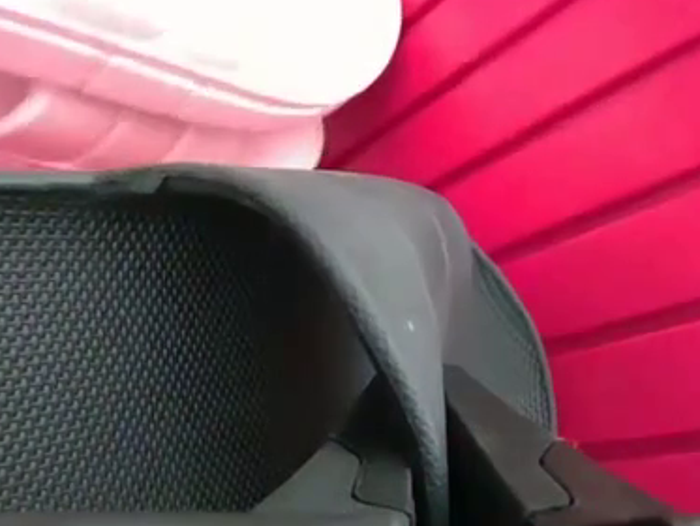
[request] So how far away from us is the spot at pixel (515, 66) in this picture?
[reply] About 18.2 cm from the camera.
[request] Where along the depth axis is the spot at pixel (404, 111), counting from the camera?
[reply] It's 21.6 cm away.
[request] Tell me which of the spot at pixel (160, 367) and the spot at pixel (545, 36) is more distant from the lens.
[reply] Probably the spot at pixel (545, 36).
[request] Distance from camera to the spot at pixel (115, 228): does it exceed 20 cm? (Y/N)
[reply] N.
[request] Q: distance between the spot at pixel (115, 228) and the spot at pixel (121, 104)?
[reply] Just about 7.6 cm.
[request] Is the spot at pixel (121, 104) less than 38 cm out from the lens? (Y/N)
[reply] Y.
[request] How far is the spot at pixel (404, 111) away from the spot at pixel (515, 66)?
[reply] Approximately 4.6 cm.
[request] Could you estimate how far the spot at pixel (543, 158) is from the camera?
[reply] It's about 17.5 cm away.
